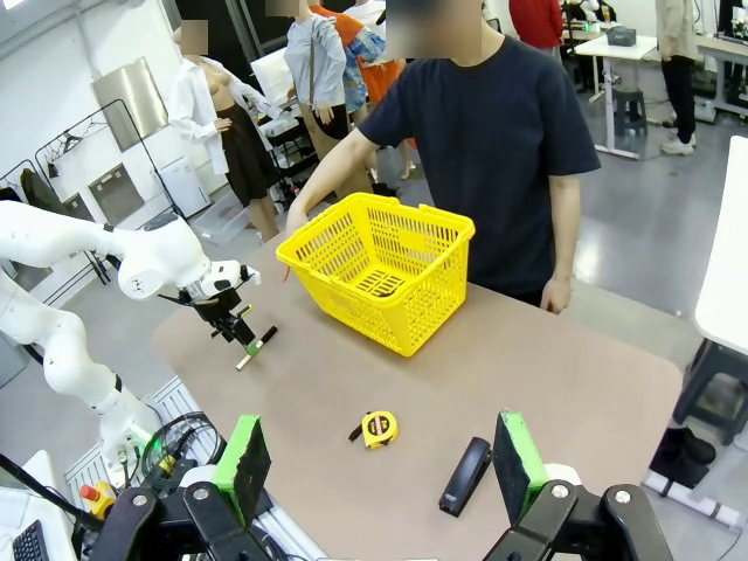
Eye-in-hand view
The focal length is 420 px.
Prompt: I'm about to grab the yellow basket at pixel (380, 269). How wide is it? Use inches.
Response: 14.6in

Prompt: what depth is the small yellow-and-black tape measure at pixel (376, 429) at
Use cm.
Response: 68.4cm

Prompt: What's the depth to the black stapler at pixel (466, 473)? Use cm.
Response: 55.3cm

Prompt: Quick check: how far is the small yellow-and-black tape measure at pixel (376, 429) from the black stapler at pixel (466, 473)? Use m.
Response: 0.185m

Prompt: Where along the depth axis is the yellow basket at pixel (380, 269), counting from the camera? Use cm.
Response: 103.1cm

